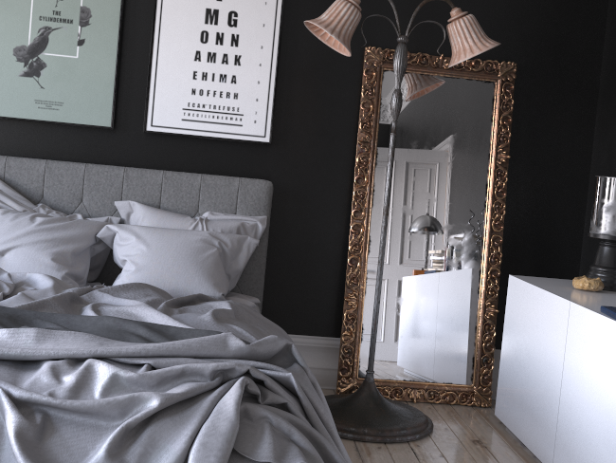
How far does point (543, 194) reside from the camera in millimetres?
5457

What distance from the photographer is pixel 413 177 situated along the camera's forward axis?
17.3ft

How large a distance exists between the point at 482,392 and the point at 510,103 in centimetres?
183

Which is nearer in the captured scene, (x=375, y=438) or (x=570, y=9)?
(x=375, y=438)

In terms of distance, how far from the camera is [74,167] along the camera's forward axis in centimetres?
505

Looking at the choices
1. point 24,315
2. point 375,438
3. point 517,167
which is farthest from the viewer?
point 517,167

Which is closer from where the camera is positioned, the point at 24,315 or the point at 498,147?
the point at 24,315

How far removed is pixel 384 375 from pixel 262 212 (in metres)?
1.27

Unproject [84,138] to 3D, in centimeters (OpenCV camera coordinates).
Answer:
(-137, -58, 519)

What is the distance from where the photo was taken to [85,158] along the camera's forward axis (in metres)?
5.20

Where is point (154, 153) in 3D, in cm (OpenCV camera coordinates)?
(-95, -49, 523)

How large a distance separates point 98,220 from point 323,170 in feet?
4.65

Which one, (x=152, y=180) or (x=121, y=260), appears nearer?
(x=121, y=260)

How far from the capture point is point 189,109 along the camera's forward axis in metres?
5.18

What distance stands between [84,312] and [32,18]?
2.26 metres

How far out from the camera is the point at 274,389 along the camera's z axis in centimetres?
288

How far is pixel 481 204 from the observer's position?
5321 millimetres

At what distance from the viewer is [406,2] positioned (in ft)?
17.3

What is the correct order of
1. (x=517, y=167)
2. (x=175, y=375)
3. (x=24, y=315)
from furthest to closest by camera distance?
(x=517, y=167)
(x=24, y=315)
(x=175, y=375)

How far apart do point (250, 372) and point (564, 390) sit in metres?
1.86

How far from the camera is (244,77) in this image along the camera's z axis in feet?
17.0

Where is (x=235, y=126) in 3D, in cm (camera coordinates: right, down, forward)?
(-45, -65, 521)

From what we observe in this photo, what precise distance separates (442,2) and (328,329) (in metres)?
2.21
